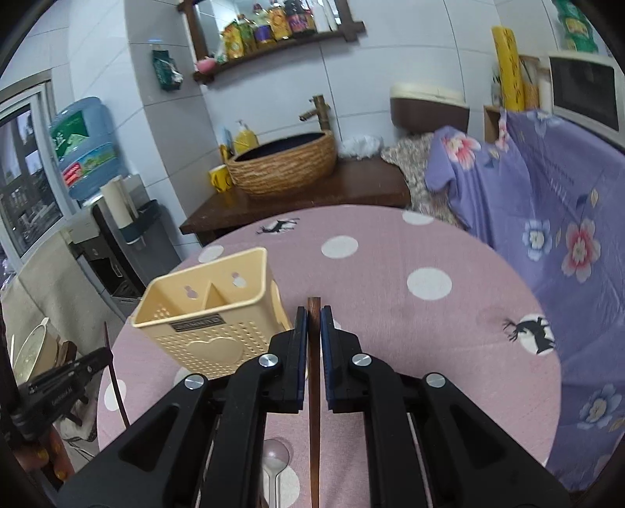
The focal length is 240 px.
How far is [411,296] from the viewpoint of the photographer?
1.051 feet

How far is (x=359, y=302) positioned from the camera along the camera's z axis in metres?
0.338

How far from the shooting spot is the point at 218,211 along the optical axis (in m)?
0.787

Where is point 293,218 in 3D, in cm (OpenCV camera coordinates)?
(-4.9, -8.6, 60.1)

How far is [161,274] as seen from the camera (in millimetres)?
864

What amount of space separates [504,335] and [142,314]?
1.365ft

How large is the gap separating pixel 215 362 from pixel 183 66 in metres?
1.173

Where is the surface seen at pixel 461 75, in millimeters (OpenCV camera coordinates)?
(633, -752, 660)

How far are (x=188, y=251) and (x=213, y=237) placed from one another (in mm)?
229

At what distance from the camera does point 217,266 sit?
0.226 metres

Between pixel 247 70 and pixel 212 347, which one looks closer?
pixel 212 347

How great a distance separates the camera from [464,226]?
1.749 feet

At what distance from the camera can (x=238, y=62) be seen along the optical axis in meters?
0.735

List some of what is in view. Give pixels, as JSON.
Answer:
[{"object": "clear spoon", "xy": [275, 461]}]

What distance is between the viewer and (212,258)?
537mm

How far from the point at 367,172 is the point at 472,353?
65.7cm

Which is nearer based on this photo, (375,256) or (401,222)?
(375,256)

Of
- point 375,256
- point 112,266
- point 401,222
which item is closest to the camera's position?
point 375,256
